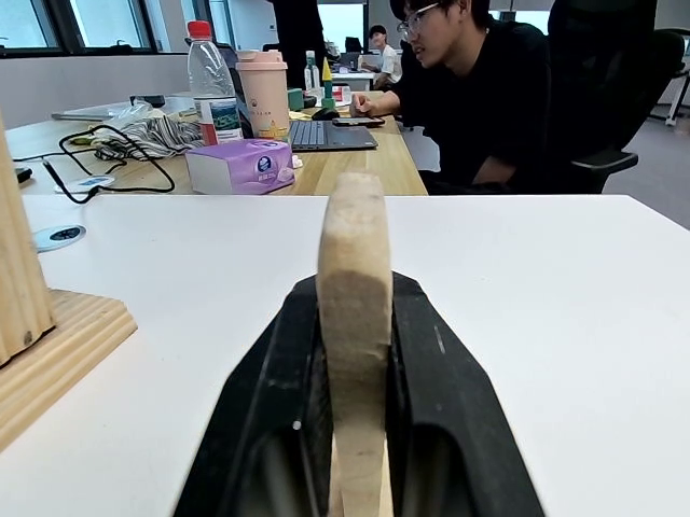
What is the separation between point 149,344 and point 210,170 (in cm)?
32.3

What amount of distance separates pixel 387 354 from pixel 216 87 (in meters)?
0.593

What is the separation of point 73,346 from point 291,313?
185 mm

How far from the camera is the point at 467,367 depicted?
0.188 ft

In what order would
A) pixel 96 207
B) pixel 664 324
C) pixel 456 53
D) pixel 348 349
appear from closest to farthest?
pixel 348 349 → pixel 664 324 → pixel 96 207 → pixel 456 53

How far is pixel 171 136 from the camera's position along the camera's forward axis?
0.681 meters

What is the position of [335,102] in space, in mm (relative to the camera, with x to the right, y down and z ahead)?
(-46, -531, 1039)

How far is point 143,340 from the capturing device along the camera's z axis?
0.669ft

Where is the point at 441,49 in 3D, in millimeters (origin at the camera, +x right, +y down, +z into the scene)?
(228, -555, 822)

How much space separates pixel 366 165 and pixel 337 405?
558mm

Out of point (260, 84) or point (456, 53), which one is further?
point (456, 53)

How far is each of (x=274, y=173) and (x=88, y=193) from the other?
23.4 cm

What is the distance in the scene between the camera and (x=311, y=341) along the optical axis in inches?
2.41

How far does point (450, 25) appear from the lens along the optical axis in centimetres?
79.4

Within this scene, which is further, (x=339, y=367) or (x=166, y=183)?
(x=166, y=183)

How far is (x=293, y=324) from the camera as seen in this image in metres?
0.065

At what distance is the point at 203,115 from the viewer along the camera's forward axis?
1.747ft

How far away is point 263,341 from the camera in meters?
0.062

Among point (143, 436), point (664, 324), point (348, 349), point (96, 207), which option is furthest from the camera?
point (96, 207)

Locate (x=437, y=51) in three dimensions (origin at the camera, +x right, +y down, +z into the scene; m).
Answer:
(0.218, -0.552, 0.825)

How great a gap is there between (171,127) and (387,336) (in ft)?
2.598

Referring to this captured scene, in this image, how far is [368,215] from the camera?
62 mm

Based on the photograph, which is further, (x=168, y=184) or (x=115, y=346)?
(x=168, y=184)
